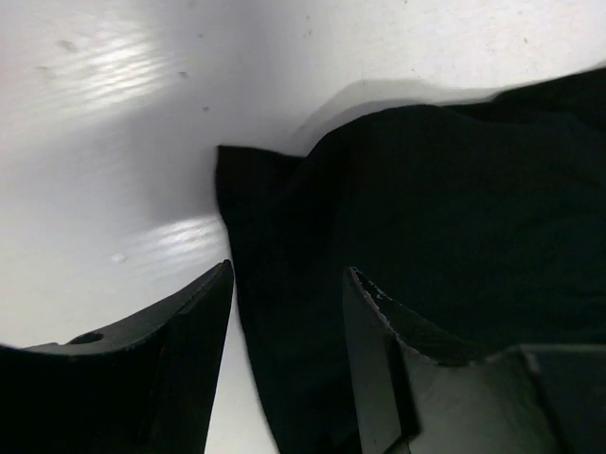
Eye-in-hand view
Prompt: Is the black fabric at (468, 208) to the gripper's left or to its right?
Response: Right

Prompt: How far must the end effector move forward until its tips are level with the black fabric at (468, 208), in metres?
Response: 0.063 m

